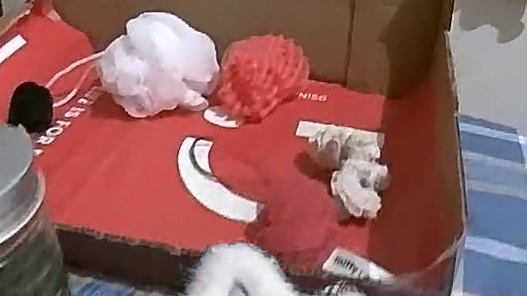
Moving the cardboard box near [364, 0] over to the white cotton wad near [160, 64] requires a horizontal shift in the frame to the left.
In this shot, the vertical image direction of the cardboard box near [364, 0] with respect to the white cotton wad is up.
